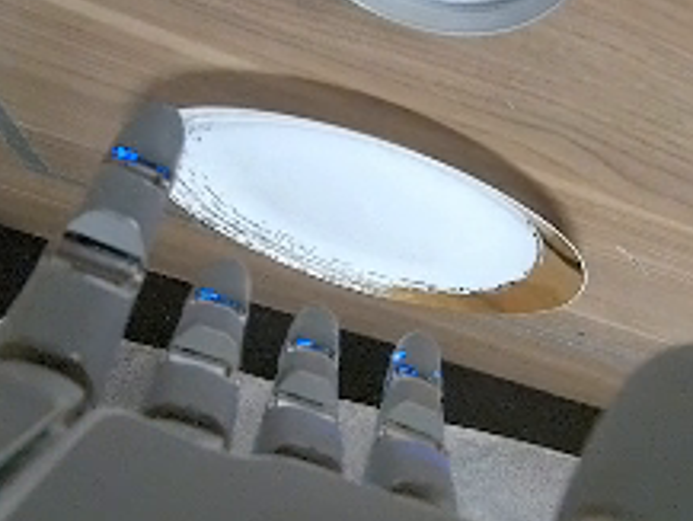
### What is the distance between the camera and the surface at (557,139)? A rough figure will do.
about 280mm

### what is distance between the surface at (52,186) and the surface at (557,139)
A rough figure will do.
about 430mm

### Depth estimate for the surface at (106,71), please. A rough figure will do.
about 356mm

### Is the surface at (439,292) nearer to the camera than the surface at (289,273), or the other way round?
the surface at (439,292)

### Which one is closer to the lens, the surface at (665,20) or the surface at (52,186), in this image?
the surface at (665,20)

